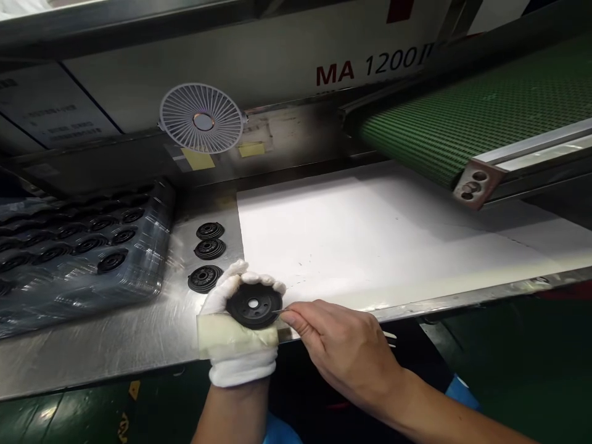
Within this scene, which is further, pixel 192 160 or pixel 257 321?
pixel 192 160

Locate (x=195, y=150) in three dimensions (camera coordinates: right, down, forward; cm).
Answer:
(-21.2, -20.0, 37.7)

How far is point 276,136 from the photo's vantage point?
0.533m

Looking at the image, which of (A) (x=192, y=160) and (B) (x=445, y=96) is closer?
(B) (x=445, y=96)

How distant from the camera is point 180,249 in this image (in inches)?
18.08

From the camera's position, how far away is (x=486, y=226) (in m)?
0.397

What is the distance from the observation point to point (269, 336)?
0.204 m

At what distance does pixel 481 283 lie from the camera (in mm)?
317

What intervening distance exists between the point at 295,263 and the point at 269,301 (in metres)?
0.127

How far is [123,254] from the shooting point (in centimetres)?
31.4

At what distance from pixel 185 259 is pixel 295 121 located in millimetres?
560

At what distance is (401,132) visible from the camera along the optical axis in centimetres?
31.7

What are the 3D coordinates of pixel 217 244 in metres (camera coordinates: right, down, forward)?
(-0.164, 0.061, 0.386)

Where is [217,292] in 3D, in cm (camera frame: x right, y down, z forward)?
(-8.4, 9.9, 19.9)

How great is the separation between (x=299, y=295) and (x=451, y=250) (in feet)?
0.900

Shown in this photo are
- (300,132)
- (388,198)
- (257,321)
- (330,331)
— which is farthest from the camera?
(300,132)

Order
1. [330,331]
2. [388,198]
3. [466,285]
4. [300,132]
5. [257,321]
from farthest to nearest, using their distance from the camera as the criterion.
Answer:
1. [300,132]
2. [388,198]
3. [466,285]
4. [257,321]
5. [330,331]

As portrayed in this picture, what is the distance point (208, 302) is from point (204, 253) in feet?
0.688

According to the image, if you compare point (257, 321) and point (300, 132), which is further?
point (300, 132)

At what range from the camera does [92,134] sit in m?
0.440

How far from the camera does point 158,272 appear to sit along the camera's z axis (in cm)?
34.3

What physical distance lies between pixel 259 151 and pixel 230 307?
52.5 centimetres

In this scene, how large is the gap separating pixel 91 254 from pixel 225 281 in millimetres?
322
